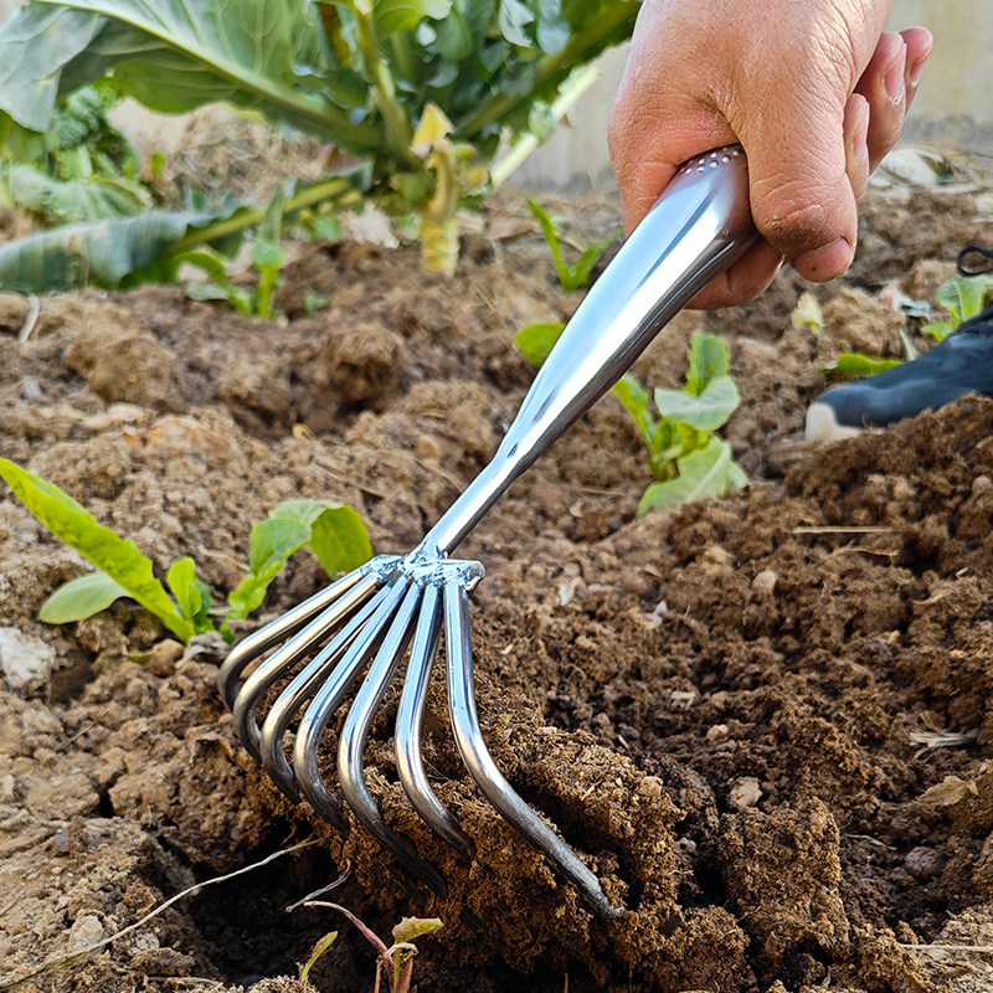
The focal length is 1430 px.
Q1. Which one is less deep in the scene, the green weed sprout at (674, 421) or the metal handle at (621, 320)?
A1. the metal handle

Q2. need width of the curved metal tine at (489, 766)
Roughly is fine.
A2. around 6 millimeters

Q3. Give me the direct distance from the metal handle at (621, 320) to the green weed sprout at (674, 421). Roughly is fine.
A3. around 162 millimeters

Q4. The green weed sprout at (674, 421) length? Roughly is fine.
A4. around 104 millimeters

Q5. How far do you reckon the stainless steel rake at (442, 581) is from the curved metal tine at (489, 766)? Roughly is fine.
A5. around 57 millimeters

